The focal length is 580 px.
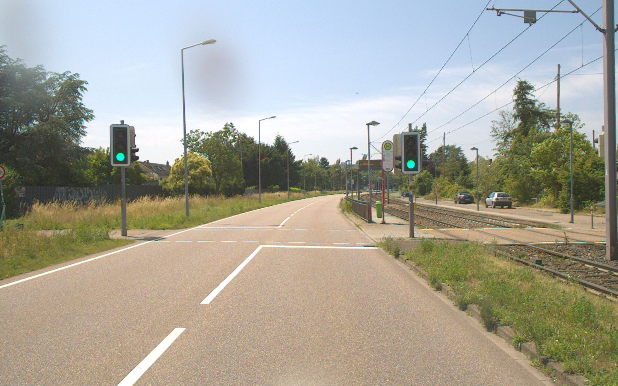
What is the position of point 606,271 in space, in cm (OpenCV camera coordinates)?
(637, 161, 1229)

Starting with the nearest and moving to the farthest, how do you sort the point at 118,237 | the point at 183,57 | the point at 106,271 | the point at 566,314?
the point at 566,314
the point at 106,271
the point at 118,237
the point at 183,57

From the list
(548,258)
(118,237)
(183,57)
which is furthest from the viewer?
(183,57)

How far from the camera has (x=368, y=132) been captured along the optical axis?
2702cm

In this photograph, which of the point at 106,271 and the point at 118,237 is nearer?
the point at 106,271

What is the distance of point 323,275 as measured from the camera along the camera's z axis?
10.6m

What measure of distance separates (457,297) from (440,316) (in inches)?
34.7

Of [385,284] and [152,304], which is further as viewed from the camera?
[385,284]

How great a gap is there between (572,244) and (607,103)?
417 cm

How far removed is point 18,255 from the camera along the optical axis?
13.2m

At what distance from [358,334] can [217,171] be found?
7419 centimetres

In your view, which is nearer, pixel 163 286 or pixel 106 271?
pixel 163 286

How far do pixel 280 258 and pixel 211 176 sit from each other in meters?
66.3

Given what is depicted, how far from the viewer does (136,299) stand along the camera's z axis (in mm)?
8395

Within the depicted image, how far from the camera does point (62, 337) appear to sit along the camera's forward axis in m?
6.02

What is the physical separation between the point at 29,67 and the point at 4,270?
33.7m

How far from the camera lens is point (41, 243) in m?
14.4

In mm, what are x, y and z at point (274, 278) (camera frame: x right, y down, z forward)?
(-611, 1446, 10226)

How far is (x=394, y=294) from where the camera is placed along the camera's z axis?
28.4 ft

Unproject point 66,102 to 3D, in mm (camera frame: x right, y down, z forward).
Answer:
(-17691, -6296, 42342)

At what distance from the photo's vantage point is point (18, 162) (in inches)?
1572

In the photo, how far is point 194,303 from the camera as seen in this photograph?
310 inches

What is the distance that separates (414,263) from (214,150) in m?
67.2
